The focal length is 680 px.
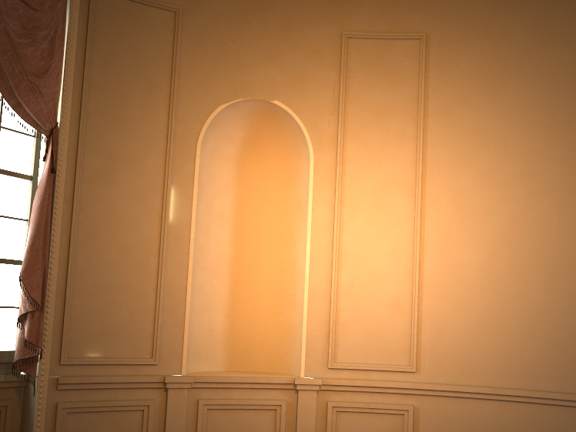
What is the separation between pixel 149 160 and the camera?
5.39 meters

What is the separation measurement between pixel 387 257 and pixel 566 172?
60.9 inches

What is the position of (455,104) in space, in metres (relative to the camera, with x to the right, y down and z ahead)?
(1.38, -0.92, 5.60)

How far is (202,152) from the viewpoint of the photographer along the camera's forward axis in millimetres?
5735

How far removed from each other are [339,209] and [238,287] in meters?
1.13

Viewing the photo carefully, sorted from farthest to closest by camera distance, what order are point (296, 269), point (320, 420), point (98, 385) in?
point (296, 269), point (320, 420), point (98, 385)

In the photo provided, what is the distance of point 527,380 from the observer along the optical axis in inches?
198

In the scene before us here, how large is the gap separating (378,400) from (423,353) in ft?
1.69

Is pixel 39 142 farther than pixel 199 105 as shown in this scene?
No

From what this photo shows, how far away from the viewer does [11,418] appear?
4947mm

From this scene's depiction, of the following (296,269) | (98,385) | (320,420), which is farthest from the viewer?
(296,269)

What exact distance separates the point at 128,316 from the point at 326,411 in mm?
1717

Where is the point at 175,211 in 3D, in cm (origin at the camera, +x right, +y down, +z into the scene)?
(-87, -3, 542)

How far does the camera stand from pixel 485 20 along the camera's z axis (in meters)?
5.62

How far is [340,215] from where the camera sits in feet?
18.5

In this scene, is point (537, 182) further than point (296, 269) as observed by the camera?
No

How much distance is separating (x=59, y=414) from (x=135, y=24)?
2.96m

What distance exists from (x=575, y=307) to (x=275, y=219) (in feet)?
8.46

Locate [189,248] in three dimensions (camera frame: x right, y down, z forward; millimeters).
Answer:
(-770, 255, 5420)

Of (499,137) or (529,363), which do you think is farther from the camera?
(499,137)

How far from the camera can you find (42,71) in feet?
16.5

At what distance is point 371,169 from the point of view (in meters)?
5.66

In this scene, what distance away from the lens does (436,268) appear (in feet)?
17.8
